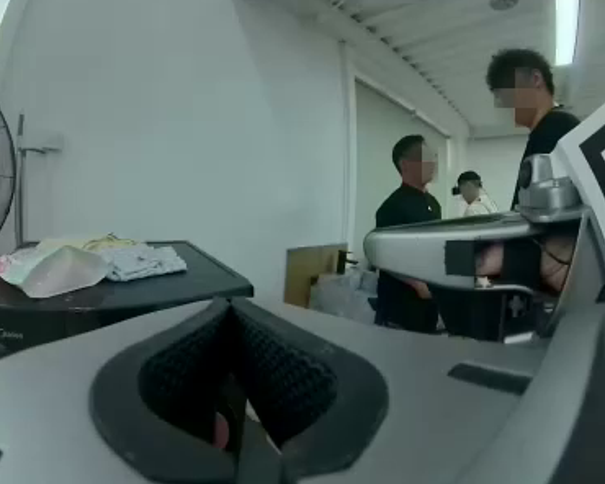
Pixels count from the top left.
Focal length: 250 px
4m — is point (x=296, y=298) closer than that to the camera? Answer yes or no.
yes

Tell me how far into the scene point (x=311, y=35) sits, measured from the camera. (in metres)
1.49

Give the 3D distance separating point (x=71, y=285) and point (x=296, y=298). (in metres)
1.51

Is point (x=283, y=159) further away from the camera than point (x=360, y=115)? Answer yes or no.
no

